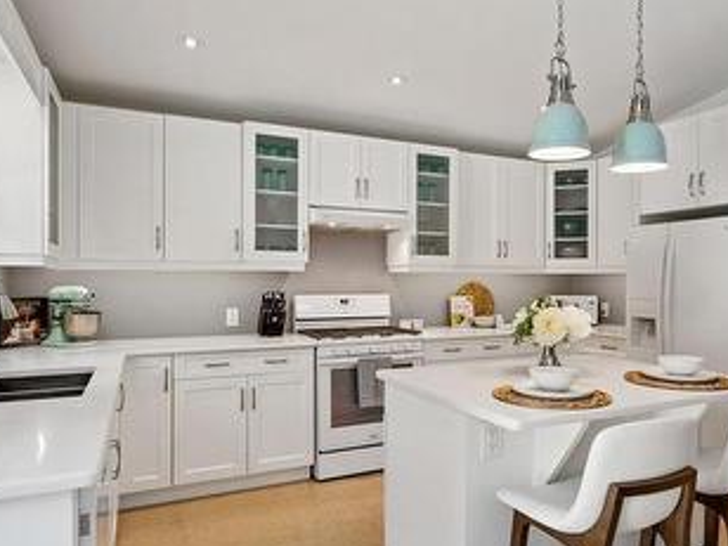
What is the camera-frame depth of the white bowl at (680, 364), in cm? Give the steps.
Opposite edges: (658, 365), (703, 365)
Real size across the line of sight ≈ 17.1 cm
Apparent size = 703 - 658 = 45 px
Focal length ≈ 550 px
Depth = focal length * real size / apparent size = 550 * 17.1 / 45 = 209.0 cm
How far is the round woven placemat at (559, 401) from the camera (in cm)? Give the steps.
Opposite edges: (493, 395), (611, 402)
Real size across the line of sight ≈ 36.2 cm
Apparent size = sqrt((611 - 493)^2 + (402 - 395)^2) = 118 px
Depth = focal length * real size / apparent size = 550 * 36.2 / 118 = 168.7 cm
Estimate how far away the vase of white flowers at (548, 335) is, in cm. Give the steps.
Opposite edges: (538, 364), (590, 313)
Real size across the line of sight ≈ 25.5 cm
Apparent size = sqrt((590 - 538)^2 + (364 - 313)^2) = 73 px
Depth = focal length * real size / apparent size = 550 * 25.5 / 73 = 192.1 cm
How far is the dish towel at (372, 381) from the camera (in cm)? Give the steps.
Opposite edges: (372, 356), (372, 408)
Real size across the line of sight ≈ 32.5 cm
Apparent size = 408 - 356 = 52 px
Depth = focal length * real size / apparent size = 550 * 32.5 / 52 = 343.8 cm
